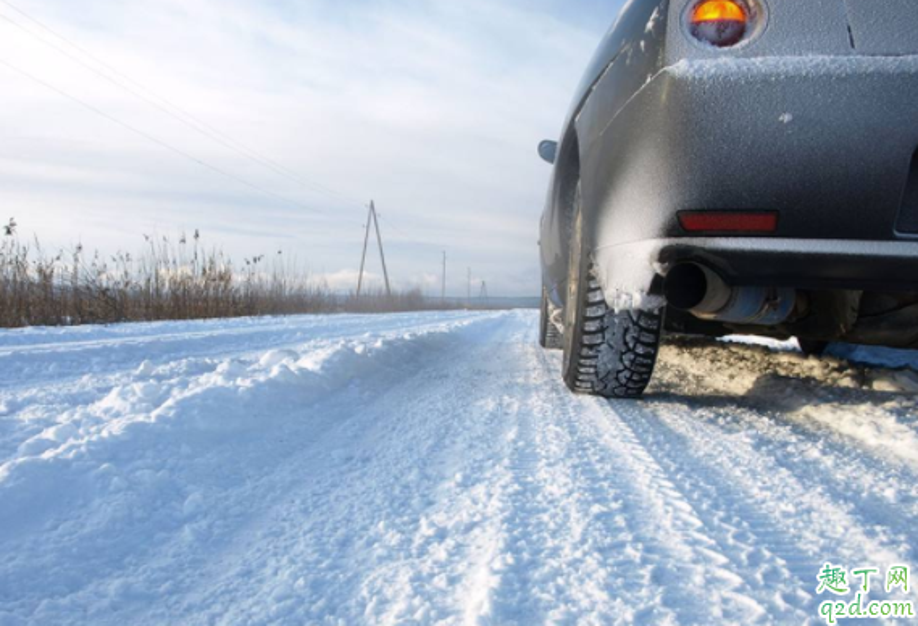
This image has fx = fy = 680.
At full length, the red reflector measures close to 0.5 feet.
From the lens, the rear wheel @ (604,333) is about 5.0 feet away.
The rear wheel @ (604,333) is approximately 0.7 feet in width.
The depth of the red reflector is 3.7 feet.
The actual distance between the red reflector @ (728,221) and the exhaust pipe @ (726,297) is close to 1.1 feet.
